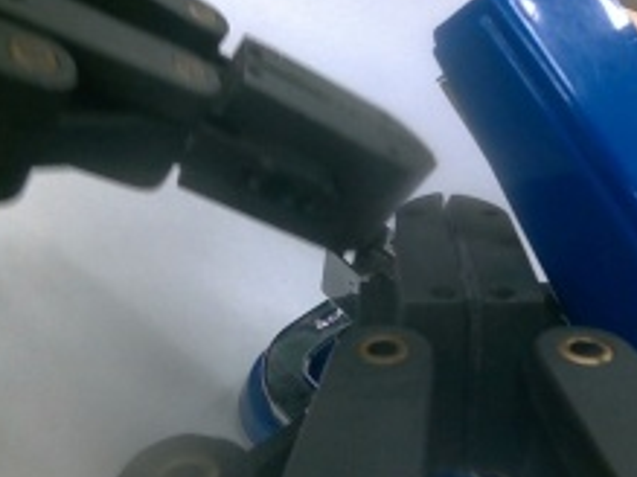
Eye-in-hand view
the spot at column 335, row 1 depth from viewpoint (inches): 12
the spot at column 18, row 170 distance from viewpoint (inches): 3
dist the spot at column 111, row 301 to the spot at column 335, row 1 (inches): 8
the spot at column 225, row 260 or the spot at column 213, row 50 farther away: spot at column 225, row 260
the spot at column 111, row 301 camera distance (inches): 7
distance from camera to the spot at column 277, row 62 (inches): 4
